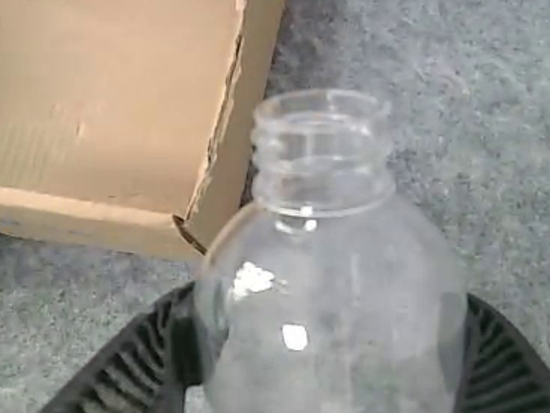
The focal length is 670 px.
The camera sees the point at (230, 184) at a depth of 204 mm.
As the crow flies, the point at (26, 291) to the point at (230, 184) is 85 mm.
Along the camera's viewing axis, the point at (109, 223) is 179 mm out.
